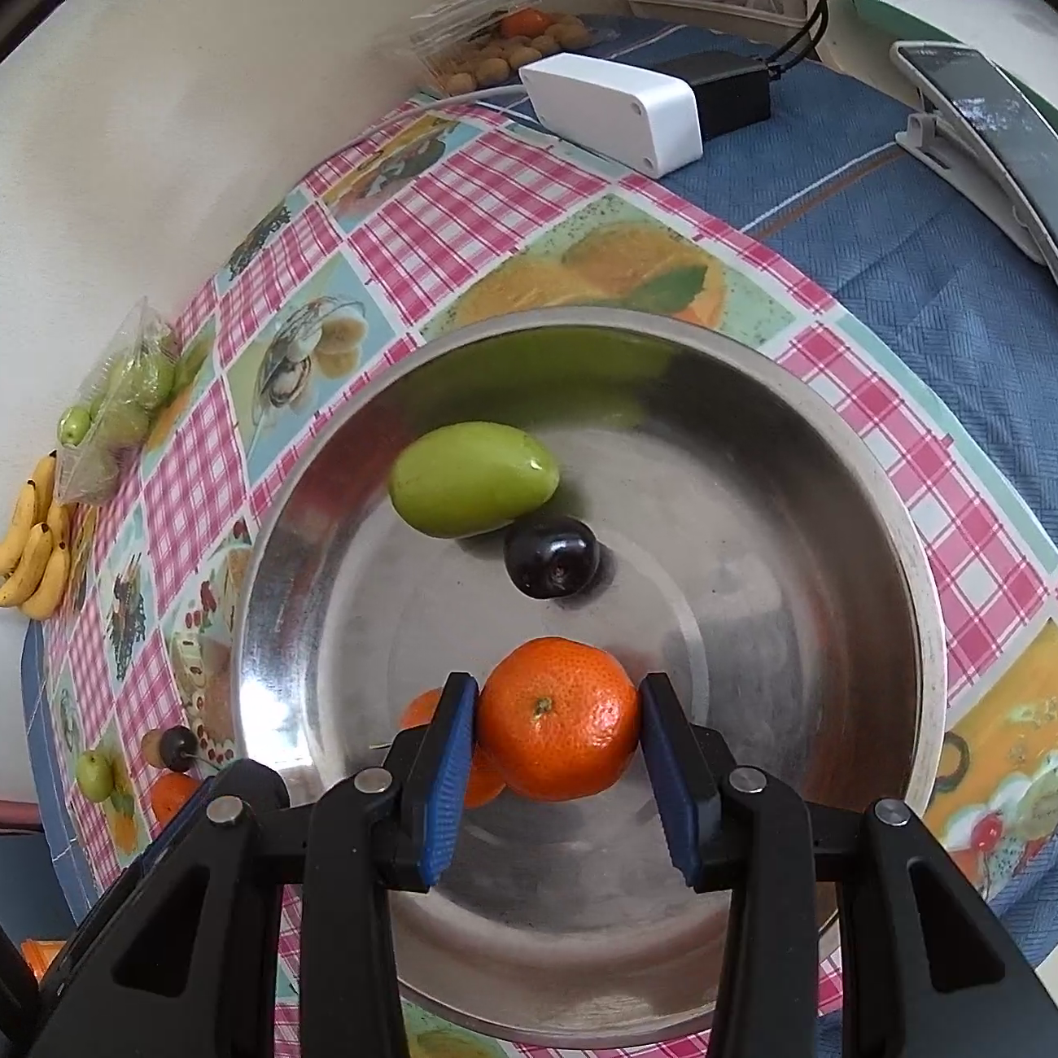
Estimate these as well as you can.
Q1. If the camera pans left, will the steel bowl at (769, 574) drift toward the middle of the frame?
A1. no

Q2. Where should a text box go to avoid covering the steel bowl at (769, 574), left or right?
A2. left

